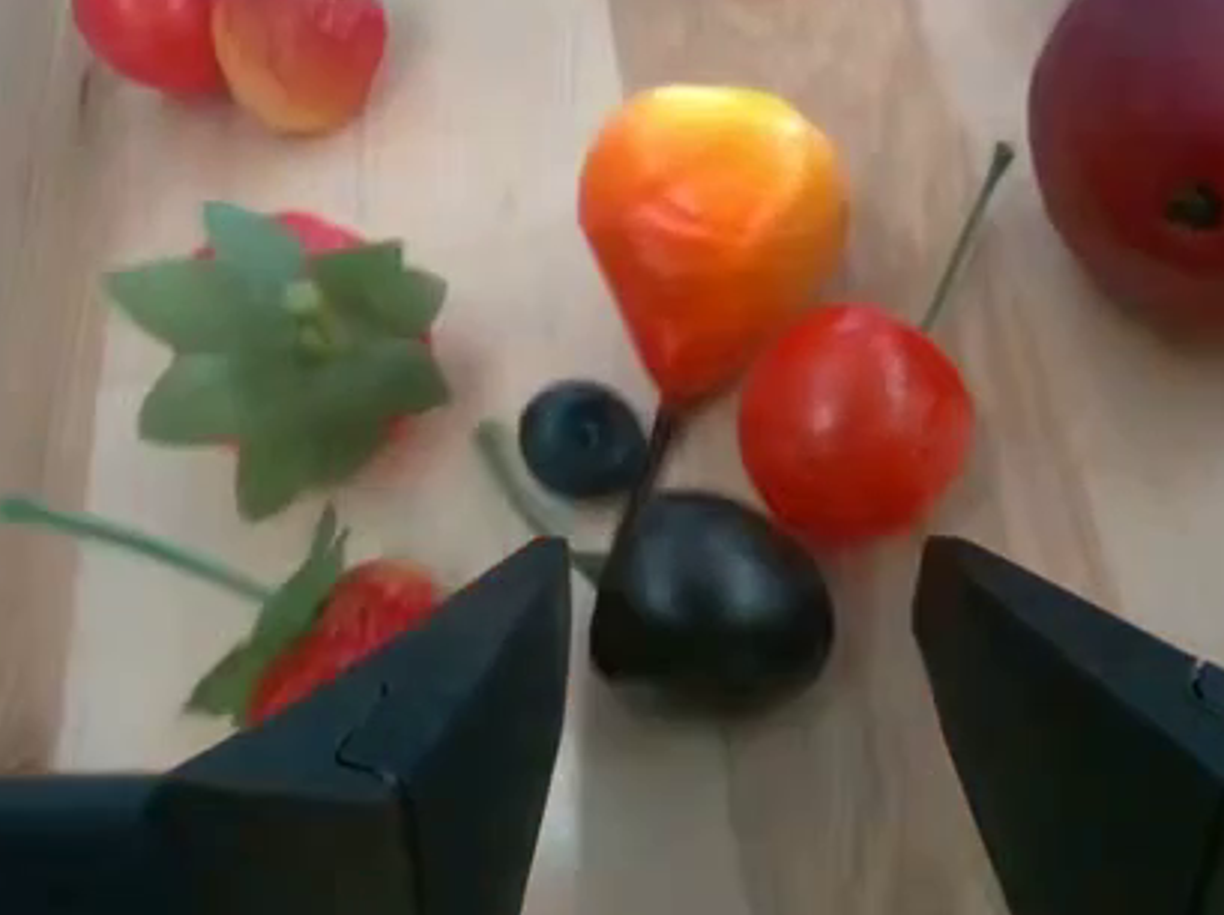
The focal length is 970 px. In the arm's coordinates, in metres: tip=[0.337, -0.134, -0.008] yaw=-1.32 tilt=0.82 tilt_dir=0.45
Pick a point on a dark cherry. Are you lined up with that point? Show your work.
Dark cherry: pixel (707, 599)
Spot straight below the gripper: (766, 581)
Offset right in the picture ≈ -0.005 m
Offset up in the picture ≈ -0.005 m
Picture right, in the arm's axes = (cos(yaw), sin(yaw)) = (cos(-1.32), sin(-1.32)) = (0.248, -0.969)
Picture up, in the arm's axes = (-sin(yaw), cos(yaw)) = (0.969, 0.248)
Move = offset right × picture right + offset up × picture up = -0.005 × (0.248, -0.969) + (-0.005) × (0.969, 0.248) = (-0.006, 0.004) m
Target = tip + move = (0.337, -0.134) + (-0.006, 0.004) = (0.331, -0.130) m
Length of the move = √((-0.006)² + 0.004²) = 0.007 m
Lined up (within 0.02 m)? 0.007 < 0.02, so yes
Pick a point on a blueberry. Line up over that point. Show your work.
Blueberry: pixel (585, 435)
Spot straight below the gripper: (766, 581)
Offset right in the picture ≈ -0.021 m
Offset up in the picture ≈ 0.019 m
Picture right, in the arm's axes = (cos(yaw), sin(yaw)) = (cos(-1.32), sin(-1.32)) = (0.248, -0.969)
Picture up, in the arm's axes = (-sin(yaw), cos(yaw)) = (0.969, 0.248)
Move = offset right × picture right + offset up × picture up = -0.021 × (0.248, -0.969) + 0.019 × (0.969, 0.248) = (0.013, 0.025) m
Target = tip + move = (0.337, -0.134) + (0.013, 0.025) = (0.350, -0.109) m
Length of the move = √(0.013² + 0.025²) = 0.028 m
Lined up before moving (within 0.02 m)? 0.028 ≥ 0.02, so no
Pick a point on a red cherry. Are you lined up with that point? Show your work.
Red cherry: pixel (854, 426)
Spot straight below the gripper: (766, 581)
Offset right in the picture ≈ 0.011 m
Offset up in the picture ≈ 0.013 m
Picture right, in the arm's axes = (cos(yaw), sin(yaw)) = (cos(-1.32), sin(-1.32)) = (0.248, -0.969)
Picture up, in the arm's axes = (-sin(yaw), cos(yaw)) = (0.969, 0.248)
Move = offset right × picture right + offset up × picture up = 0.011 × (0.248, -0.969) + 0.013 × (0.969, 0.248) = (0.015, -0.007) m
Target = tip + move = (0.337, -0.134) + (0.015, -0.007) = (0.352, -0.141) m
Length of the move = √(0.015² + (-0.007)²) = 0.017 m
Lined up (within 0.02 m)? 0.017 < 0.02, so yes
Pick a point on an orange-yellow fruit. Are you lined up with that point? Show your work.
Orange-yellow fruit: pixel (710, 207)
Spot straight below the gripper: (766, 581)
Offset right in the picture ≈ -0.002 m
Offset up in the picture ≈ 0.038 m
Picture right, in the arm's axes = (cos(yaw), sin(yaw)) = (cos(-1.32), sin(-1.32)) = (0.248, -0.969)
Picture up, in the arm's axes = (-sin(yaw), cos(yaw)) = (0.969, 0.248)
Move = offset right × picture right + offset up × picture up = -0.002 × (0.248, -0.969) + 0.038 × (0.969, 0.248) = (0.036, 0.011) m
Target = tip + move = (0.337, -0.134) + (0.036, 0.011) = (0.373, -0.123) m
Length of the move = √(0.036² + 0.011²) = 0.038 m
Lined up (within 0.02 m)? 0.038 ≥ 0.02, so no
